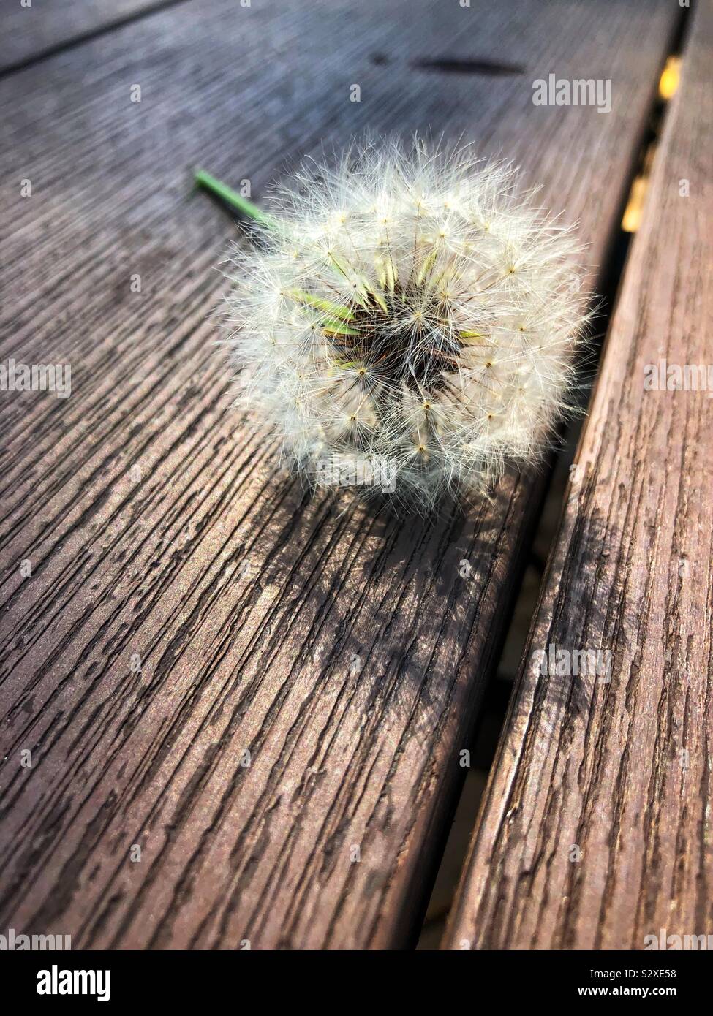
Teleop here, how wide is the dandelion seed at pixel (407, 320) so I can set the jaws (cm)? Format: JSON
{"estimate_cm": 4.3}
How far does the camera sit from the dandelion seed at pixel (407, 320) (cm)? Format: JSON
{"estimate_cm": 10.1}
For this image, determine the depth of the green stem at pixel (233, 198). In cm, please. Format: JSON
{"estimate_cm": 13.9}
